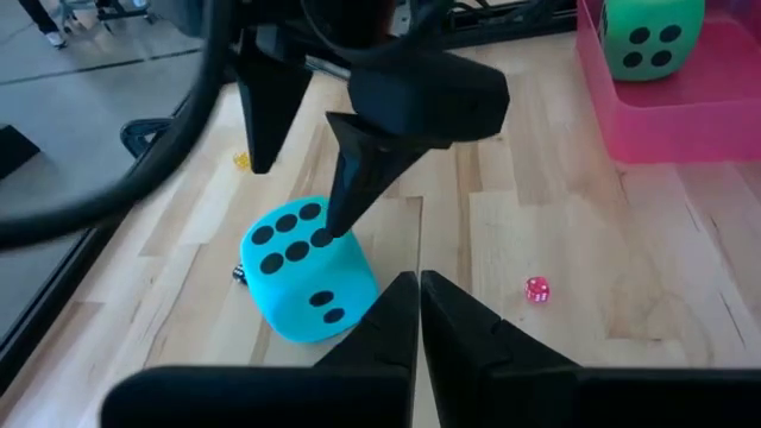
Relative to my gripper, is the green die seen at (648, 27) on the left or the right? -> For alignment with the green die seen at (648, 27), the direction of travel is right.
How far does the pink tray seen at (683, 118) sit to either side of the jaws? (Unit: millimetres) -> The horizontal offset in the image from the tool tip to the pink tray seen at (683, 118) is 224 millimetres right.
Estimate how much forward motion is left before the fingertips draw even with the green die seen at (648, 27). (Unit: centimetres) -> The forward offset of the green die seen at (648, 27) from the gripper's fingertips along the gripper's axis is 31.7 centimetres.
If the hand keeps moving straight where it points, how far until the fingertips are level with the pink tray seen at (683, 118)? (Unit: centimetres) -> The fingertips would draw level with the pink tray seen at (683, 118) after a forward move of 21.1 centimetres.
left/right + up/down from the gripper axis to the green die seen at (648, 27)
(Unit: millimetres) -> The alignment correction needed for the green die seen at (648, 27) in the gripper's own frame is 247 millimetres right and 102 millimetres up.
